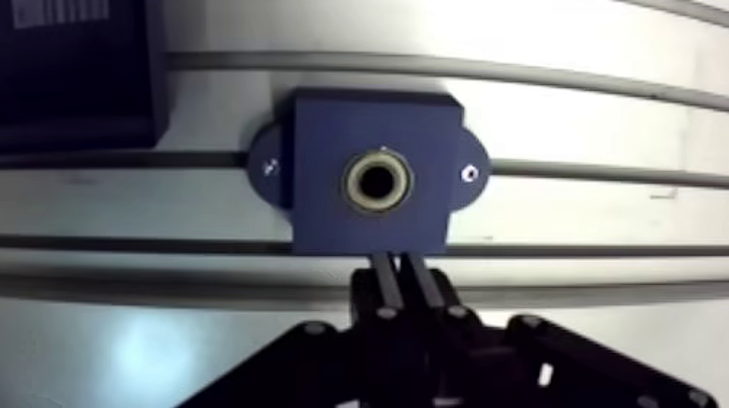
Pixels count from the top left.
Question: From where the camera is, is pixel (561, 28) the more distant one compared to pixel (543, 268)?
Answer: no

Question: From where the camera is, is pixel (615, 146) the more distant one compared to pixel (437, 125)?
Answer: yes

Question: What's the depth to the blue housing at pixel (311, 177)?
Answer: approximately 24.8 cm

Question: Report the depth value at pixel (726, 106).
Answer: approximately 28.5 cm

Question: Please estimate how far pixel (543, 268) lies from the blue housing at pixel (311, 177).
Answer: approximately 15.4 cm

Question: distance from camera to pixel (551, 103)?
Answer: approximately 27.0 cm

